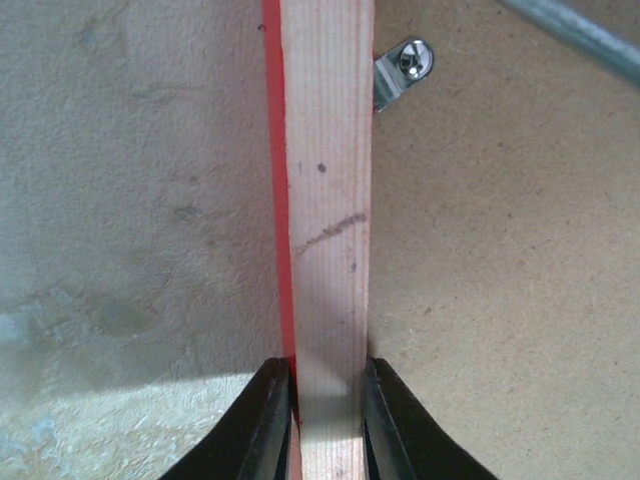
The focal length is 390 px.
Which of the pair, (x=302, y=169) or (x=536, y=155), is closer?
(x=302, y=169)

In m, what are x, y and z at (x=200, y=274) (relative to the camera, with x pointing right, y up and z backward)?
(-0.027, -0.008, -0.089)

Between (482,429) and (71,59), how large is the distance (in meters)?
0.136

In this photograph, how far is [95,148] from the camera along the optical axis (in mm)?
75

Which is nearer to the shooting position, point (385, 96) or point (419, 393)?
point (385, 96)

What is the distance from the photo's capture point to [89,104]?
72 millimetres

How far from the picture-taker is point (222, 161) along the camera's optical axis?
0.268 ft

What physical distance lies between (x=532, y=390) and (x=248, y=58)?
117 millimetres

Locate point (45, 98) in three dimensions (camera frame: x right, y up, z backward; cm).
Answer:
(-5.0, 2.6, -7.0)

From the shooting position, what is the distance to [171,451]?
0.340 feet

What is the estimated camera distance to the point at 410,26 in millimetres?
72

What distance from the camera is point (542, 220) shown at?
0.094m

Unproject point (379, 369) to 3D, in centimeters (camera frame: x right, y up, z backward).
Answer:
(1.3, -2.7, -8.2)

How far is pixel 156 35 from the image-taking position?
2.80 inches

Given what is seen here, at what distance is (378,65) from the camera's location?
0.238 feet

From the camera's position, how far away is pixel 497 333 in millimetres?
103

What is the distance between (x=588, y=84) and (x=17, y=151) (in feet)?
0.385

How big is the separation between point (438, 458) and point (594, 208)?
79mm

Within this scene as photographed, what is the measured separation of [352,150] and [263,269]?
1.51 inches

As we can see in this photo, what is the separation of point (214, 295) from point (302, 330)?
2.6 cm

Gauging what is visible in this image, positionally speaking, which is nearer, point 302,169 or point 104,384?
point 302,169
